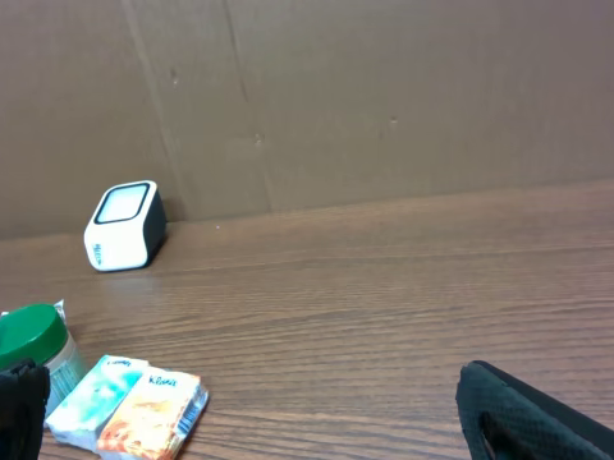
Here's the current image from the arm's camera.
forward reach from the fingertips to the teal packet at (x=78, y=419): 14.8 cm
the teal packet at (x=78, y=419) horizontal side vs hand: left
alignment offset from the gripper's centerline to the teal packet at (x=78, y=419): left: 13.8 cm, then down: 18.8 cm
